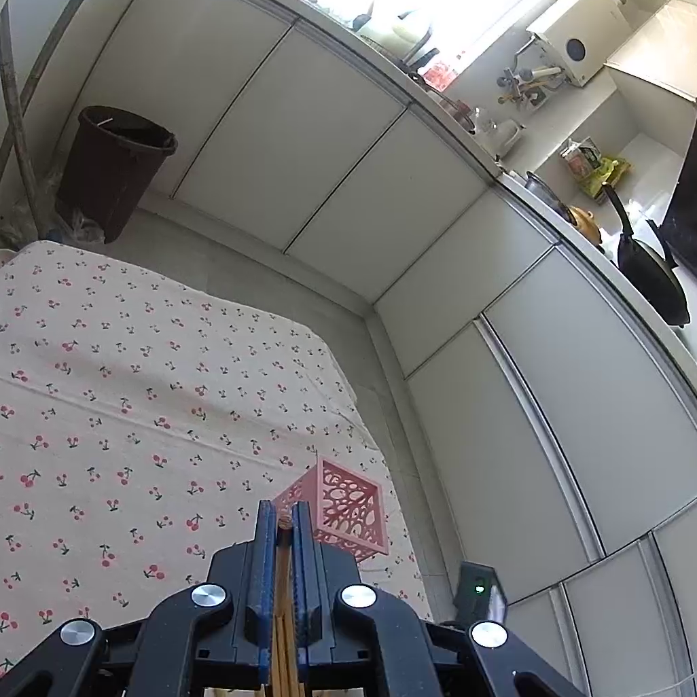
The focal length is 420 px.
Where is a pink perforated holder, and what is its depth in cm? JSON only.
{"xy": [345, 500], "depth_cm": 40.6}
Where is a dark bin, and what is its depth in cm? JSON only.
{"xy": [118, 150], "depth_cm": 71.9}
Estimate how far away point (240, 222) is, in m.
1.209
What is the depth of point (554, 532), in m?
0.739
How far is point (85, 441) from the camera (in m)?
0.348
